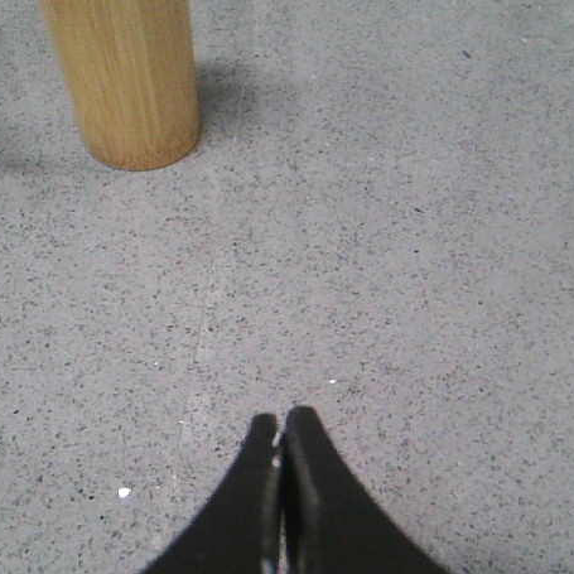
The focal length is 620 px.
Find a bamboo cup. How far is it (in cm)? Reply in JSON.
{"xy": [125, 51], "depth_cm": 32.5}
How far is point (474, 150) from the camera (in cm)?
42.5
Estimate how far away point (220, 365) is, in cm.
32.1
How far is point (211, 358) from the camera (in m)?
0.323
